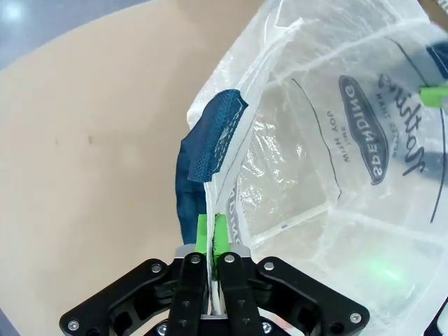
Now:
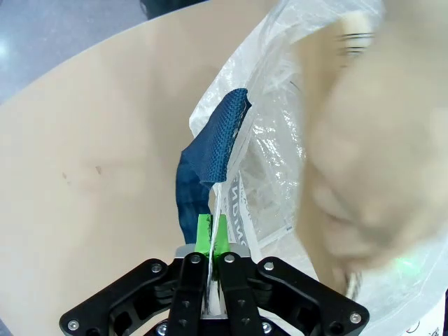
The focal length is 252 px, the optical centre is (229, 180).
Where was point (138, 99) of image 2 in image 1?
[142, 75]
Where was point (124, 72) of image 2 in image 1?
[132, 47]
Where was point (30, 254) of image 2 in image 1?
[18, 216]
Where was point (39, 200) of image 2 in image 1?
[33, 164]
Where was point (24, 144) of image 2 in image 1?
[25, 107]
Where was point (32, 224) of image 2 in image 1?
[23, 187]
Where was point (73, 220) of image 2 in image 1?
[63, 188]
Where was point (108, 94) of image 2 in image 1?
[113, 67]
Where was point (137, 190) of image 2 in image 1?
[129, 165]
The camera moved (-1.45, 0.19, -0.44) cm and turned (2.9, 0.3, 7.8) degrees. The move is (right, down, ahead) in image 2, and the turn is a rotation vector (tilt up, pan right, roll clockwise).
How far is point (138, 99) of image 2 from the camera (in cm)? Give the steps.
In image 1: (142, 75)
Lens distortion: too large to triangulate
Depth: about 36.5 cm
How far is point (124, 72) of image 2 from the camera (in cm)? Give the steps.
In image 1: (132, 47)
Lens distortion: too large to triangulate
Depth: about 35.9 cm
